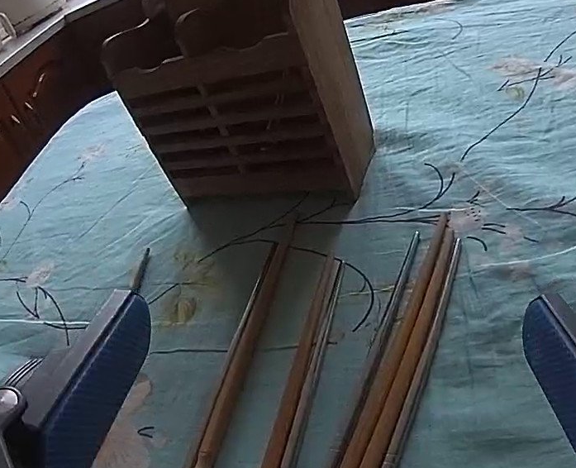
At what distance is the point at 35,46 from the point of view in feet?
3.920

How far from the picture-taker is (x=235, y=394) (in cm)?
22.6

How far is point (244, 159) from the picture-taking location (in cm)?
30.6

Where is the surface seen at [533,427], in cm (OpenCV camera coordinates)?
(8.7, 7.4, 16.2)

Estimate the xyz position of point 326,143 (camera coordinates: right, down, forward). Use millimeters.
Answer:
(21, -50, 277)

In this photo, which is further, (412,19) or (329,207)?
(412,19)

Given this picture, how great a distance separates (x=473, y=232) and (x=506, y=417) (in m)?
0.104

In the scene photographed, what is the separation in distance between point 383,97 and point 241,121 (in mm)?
137

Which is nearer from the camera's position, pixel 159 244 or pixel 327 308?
pixel 327 308

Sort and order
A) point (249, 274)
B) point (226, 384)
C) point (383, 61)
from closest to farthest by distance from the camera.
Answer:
point (226, 384) → point (249, 274) → point (383, 61)

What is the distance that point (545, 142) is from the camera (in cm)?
26.7

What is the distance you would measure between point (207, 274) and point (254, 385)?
0.089m

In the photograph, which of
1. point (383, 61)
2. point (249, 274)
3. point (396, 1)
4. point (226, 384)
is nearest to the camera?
point (226, 384)

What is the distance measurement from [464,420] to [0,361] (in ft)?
0.949

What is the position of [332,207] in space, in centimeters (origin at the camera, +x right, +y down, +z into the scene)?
(2.6, -1.5, 30.0)

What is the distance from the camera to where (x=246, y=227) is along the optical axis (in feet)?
1.037

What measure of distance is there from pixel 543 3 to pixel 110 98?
0.518 m

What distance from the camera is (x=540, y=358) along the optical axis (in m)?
0.102

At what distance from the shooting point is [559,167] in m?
0.250

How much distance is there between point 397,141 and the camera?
1.063ft

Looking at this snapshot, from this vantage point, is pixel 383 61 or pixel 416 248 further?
pixel 383 61

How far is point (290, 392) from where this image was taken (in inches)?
8.46

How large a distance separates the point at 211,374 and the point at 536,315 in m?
0.172
